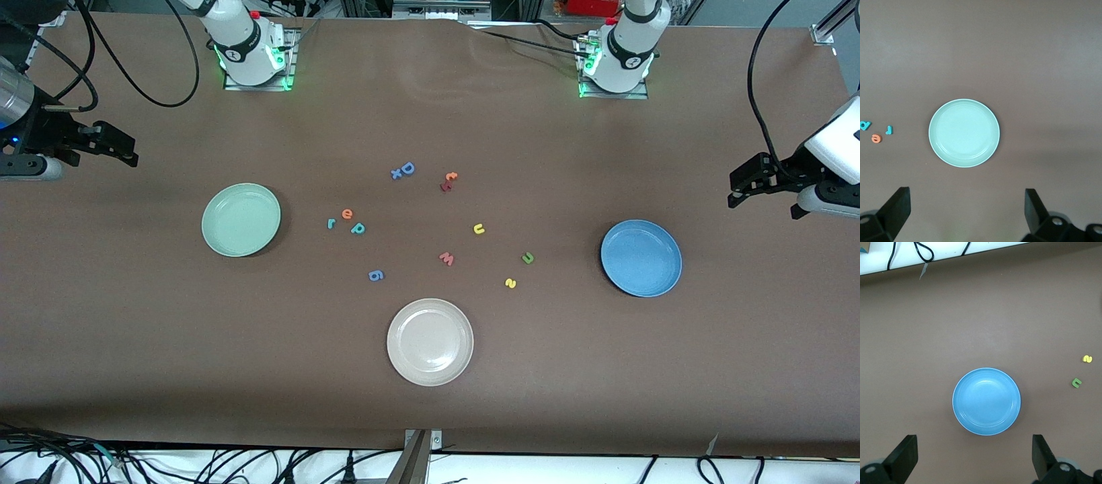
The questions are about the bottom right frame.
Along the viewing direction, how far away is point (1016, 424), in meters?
roughly 0.581 m
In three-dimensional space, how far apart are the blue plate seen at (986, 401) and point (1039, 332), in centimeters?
roughly 26.2 cm
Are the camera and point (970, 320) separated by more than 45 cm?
yes
